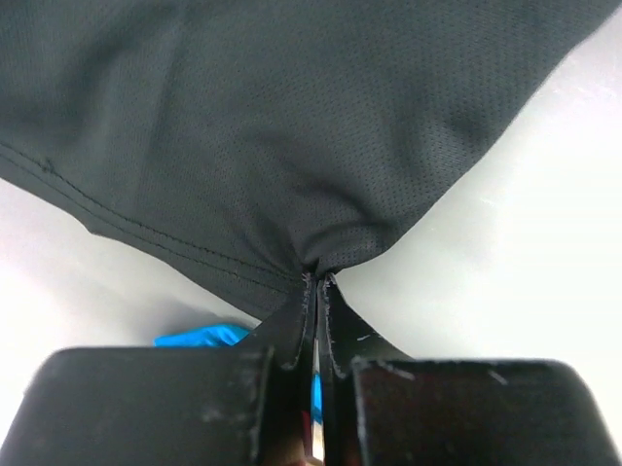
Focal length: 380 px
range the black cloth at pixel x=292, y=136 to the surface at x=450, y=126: 5 cm
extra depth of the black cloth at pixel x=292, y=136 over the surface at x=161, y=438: 9 cm
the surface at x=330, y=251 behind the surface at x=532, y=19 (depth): 4 cm
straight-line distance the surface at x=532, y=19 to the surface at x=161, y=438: 11 cm
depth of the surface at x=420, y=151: 11 cm
